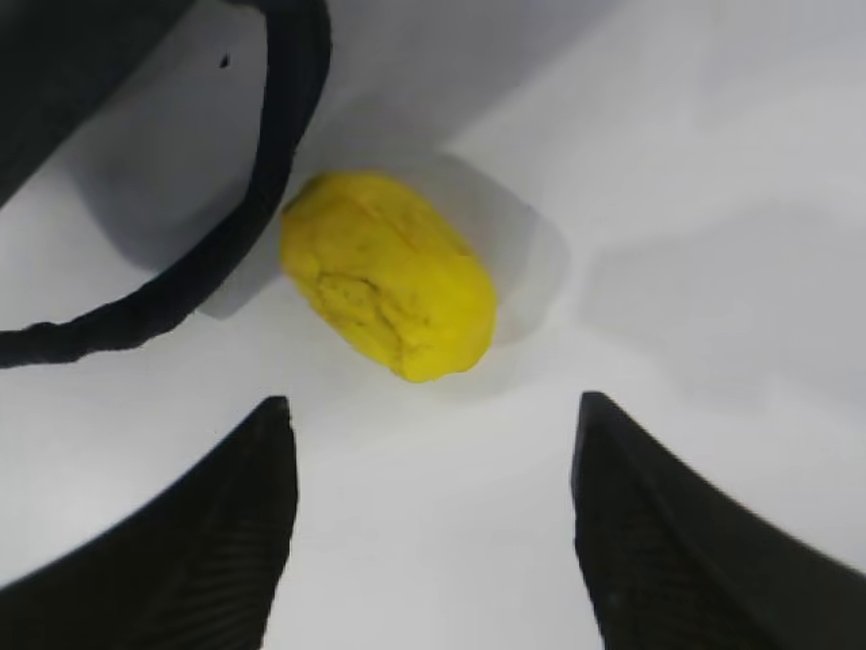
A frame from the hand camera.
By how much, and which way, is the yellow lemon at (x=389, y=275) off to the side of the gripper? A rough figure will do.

left by 11mm

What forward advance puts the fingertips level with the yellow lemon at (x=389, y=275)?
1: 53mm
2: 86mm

2

